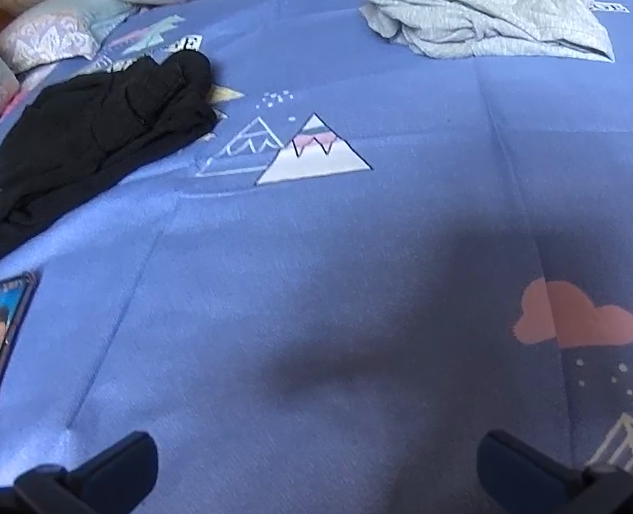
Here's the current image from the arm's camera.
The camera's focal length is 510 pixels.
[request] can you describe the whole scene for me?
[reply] a blue sheet printed with mountains and a pink cloud is spread out across the view, with a crumpled black garment on the left and a light grey one near the top right. part of a phone pokes in at the left edge, and some patterned pillows sit in the top left corner. two dark gripper fingers show at the bottom, and a shadow falls over the middle of the sheet.
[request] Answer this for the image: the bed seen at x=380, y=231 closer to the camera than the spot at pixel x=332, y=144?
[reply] yep
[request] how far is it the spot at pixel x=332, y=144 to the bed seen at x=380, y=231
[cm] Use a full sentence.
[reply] A string stretched from the spot at pixel x=332, y=144 to the bed seen at x=380, y=231 would measure 12.3 cm.
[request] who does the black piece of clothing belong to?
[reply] i can't tell who owns it just from a photo.
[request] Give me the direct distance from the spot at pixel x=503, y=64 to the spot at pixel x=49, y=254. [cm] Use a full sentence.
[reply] The Euclidean distance from the spot at pixel x=503, y=64 to the spot at pixel x=49, y=254 measures 46.0 cm.
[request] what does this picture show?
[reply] it's a gripper's view of a blue printed sheet with a black garment, a grey garment and part of a phone lying on it.
